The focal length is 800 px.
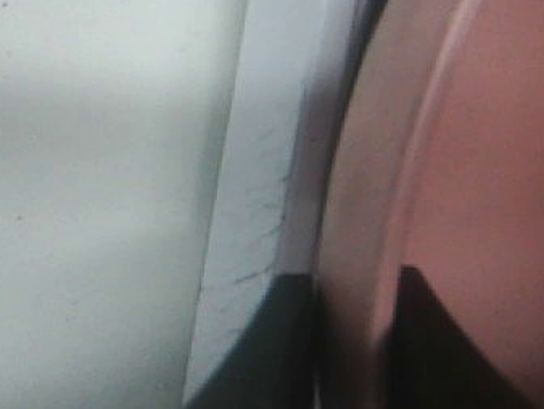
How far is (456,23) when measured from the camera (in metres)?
0.097

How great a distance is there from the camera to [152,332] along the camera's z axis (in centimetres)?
18.3

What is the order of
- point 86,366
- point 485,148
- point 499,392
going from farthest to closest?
point 86,366
point 485,148
point 499,392

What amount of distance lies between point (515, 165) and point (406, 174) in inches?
2.66

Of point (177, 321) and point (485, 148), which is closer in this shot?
point (485, 148)

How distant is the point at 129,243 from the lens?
0.174m

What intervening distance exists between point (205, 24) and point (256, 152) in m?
0.035

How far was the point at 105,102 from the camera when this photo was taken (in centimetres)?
16.2

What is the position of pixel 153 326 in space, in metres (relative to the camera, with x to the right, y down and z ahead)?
(-0.026, 0.026, 0.183)

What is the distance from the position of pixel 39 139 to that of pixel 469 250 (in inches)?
3.36

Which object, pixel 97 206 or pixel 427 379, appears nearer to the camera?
pixel 427 379

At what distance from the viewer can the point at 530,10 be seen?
14.8cm

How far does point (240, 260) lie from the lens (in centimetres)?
15.5

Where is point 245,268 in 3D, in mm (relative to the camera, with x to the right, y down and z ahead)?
(-5, 12, 153)

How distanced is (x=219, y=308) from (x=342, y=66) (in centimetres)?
5.4

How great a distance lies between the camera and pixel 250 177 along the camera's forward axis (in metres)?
0.152

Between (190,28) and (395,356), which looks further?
(190,28)

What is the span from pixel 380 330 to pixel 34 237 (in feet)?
0.276

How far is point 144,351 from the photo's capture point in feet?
0.603

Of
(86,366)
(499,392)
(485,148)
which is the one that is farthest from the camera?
(86,366)

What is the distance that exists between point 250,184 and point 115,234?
0.035m

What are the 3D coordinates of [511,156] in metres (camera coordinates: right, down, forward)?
(0.048, -0.009, 0.159)

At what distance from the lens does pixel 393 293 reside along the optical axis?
104mm
